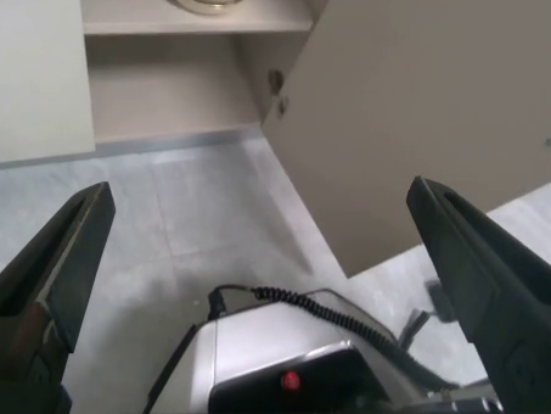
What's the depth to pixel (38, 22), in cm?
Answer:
It's roughly 44.3 cm from the lens.
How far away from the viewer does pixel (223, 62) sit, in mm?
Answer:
Estimated at 900 mm.
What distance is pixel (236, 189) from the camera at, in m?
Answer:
About 0.966 m from the camera.
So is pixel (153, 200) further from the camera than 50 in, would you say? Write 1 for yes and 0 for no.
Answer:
0
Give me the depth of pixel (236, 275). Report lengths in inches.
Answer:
I'd say 35.1 in.
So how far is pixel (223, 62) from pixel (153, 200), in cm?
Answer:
That's roughly 35.0 cm.
